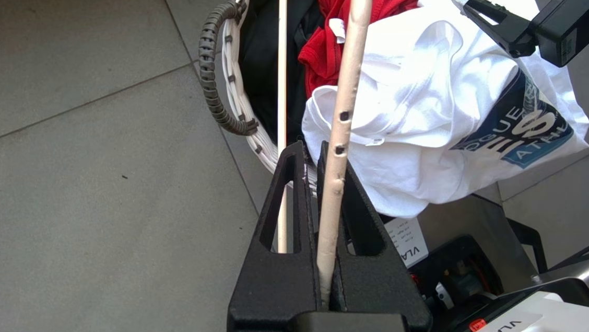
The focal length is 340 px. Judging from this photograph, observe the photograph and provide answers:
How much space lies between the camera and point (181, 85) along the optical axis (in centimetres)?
63.6

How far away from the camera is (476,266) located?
0.583 m

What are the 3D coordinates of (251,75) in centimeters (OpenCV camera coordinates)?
(-4.7, -9.9, 37.4)

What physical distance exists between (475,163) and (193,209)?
512mm

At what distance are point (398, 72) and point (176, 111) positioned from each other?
468 mm

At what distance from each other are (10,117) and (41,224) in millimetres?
197

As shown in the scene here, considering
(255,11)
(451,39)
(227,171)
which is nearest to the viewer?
(451,39)

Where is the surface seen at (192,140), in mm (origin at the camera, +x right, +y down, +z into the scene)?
(-199, -49, 659)

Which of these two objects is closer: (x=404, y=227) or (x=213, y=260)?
(x=404, y=227)

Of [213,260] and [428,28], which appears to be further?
[213,260]

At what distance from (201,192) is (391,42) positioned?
49.4 cm

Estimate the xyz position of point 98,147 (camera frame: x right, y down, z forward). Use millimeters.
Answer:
(-359, -33, 613)

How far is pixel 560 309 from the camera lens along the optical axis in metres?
0.376

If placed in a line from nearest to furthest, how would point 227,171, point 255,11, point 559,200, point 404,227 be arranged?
point 255,11 → point 404,227 → point 227,171 → point 559,200

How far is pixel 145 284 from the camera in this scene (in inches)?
26.74

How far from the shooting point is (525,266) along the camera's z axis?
63.1cm

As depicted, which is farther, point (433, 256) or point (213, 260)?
point (213, 260)

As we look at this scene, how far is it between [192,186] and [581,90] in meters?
1.009

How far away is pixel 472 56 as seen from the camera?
287 mm

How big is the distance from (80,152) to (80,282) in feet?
0.830

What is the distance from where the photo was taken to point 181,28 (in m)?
0.620

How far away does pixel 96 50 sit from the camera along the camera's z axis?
58.5cm

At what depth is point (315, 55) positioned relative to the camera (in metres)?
0.351
